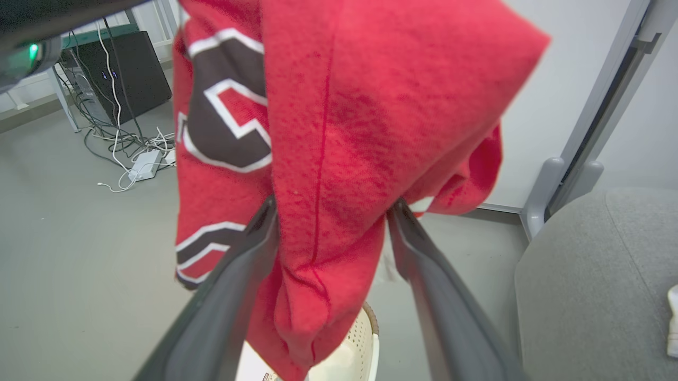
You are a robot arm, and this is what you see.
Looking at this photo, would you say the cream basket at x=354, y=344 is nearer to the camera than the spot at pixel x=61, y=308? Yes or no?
yes
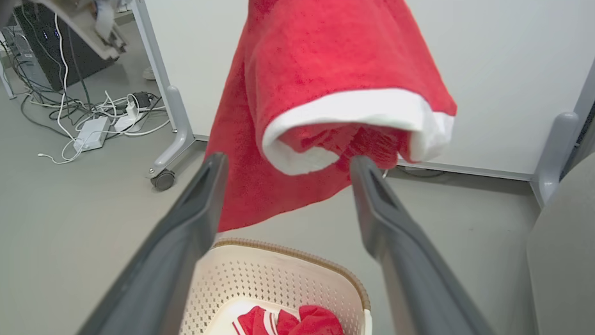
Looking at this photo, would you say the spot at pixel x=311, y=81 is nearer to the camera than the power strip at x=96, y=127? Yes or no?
yes
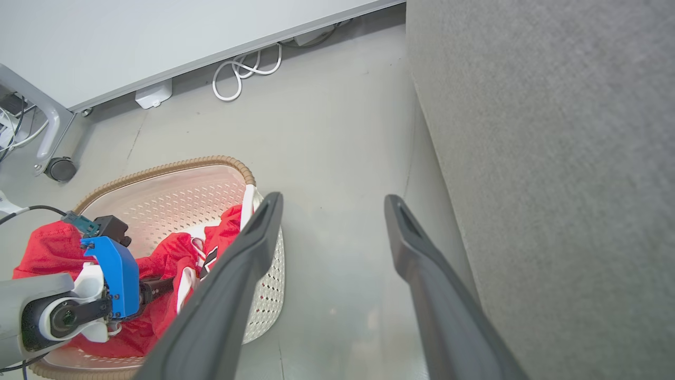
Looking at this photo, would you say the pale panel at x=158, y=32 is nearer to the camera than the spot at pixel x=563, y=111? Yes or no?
no
